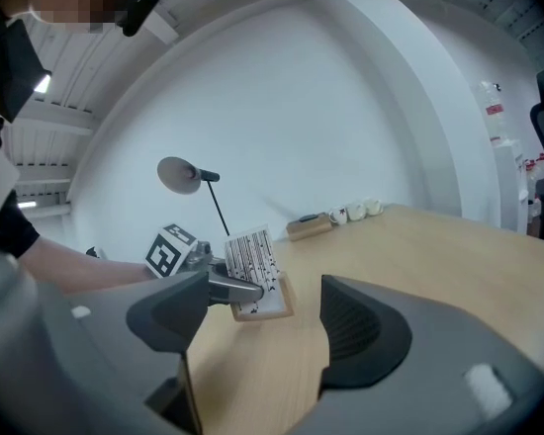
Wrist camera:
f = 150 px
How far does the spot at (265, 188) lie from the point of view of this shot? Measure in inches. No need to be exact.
Roughly 35 in
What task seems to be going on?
Handling a patterned card or board at a table
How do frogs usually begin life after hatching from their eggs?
Most frogs begin life as tadpoles that swim in water.
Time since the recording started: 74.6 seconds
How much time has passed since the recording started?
74.6 seconds
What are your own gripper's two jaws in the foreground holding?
Nothing
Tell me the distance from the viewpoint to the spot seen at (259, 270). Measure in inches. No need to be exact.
Roughly 9 in
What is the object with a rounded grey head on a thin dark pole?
A desk lamp
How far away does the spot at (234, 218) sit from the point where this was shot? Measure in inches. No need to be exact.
Roughly 38 in
